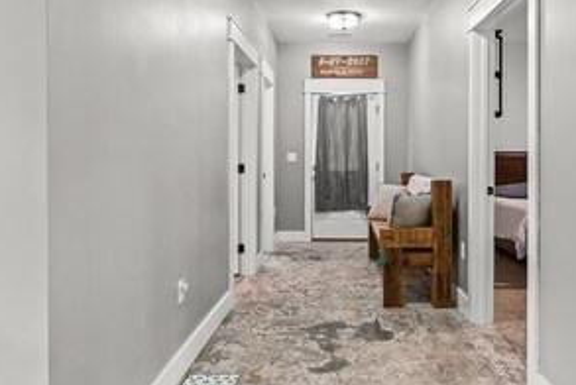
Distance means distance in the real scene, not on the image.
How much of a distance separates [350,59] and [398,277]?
150 inches

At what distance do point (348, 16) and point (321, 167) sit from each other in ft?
7.69

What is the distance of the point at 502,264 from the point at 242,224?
2642mm

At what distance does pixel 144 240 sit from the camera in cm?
220

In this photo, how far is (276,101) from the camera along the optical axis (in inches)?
268

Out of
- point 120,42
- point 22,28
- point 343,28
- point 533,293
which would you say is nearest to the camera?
point 22,28

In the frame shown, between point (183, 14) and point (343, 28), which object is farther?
point (343, 28)

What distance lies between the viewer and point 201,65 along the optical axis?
2987 millimetres

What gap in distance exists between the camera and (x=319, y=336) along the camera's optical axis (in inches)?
129

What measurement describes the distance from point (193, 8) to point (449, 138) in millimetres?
2288

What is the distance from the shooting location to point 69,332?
64.0 inches

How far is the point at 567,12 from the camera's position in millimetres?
1916

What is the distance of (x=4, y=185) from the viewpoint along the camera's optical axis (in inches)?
58.9

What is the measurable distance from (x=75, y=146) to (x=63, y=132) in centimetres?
8

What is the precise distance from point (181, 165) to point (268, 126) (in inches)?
131

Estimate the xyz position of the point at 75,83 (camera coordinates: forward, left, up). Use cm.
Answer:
(161, 63, 34)

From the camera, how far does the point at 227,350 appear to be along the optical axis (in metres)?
3.09

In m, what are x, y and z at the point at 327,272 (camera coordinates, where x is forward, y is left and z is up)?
(5.10, -0.41, -0.76)

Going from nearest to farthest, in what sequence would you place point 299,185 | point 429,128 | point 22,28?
point 22,28, point 429,128, point 299,185

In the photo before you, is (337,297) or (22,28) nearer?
(22,28)

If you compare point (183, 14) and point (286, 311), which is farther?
point (286, 311)

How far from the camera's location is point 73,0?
1.58 meters

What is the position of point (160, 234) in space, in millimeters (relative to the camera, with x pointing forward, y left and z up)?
(2383, 553, -177)
